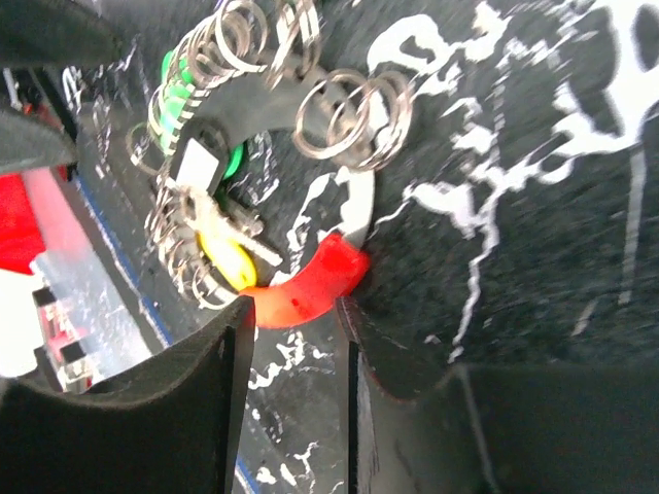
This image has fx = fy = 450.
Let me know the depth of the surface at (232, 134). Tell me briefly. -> It's 164 mm away.
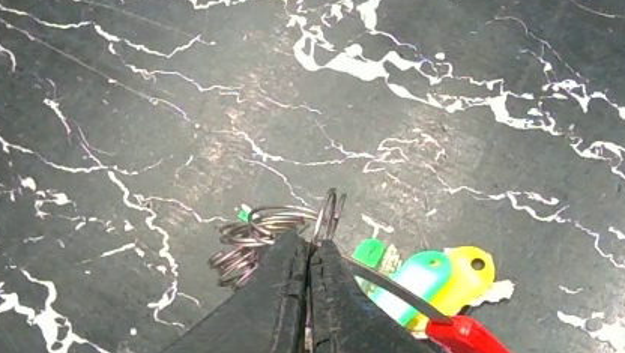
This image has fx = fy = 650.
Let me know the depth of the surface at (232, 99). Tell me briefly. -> It's 335 mm away.
